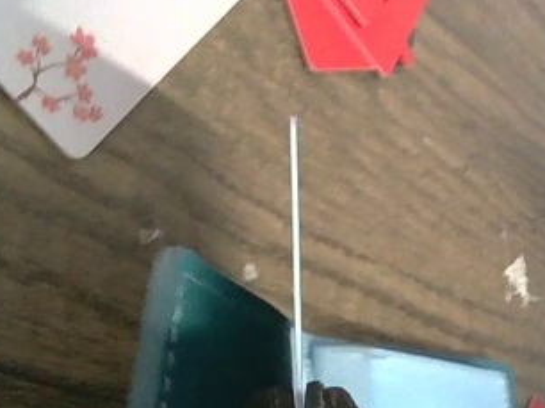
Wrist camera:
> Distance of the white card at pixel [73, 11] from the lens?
137 millimeters.
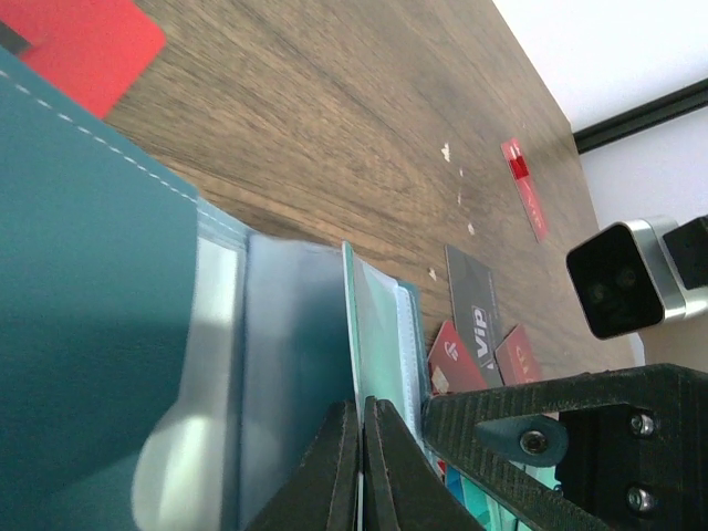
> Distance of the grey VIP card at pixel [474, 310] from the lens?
216 millimeters.
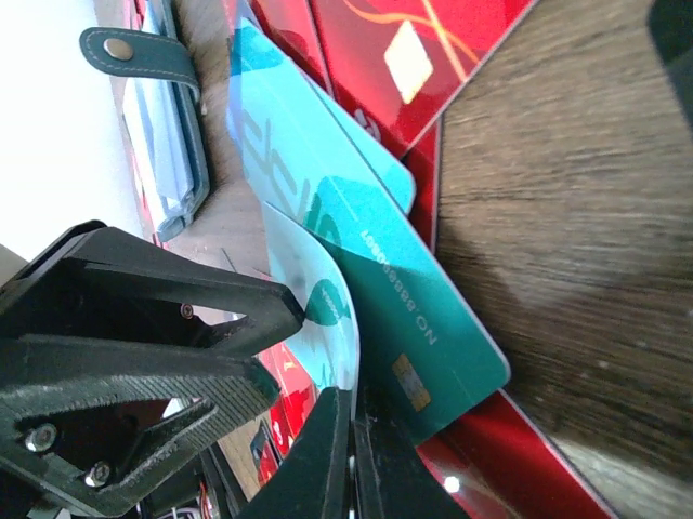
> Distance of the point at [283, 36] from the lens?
107 millimeters.
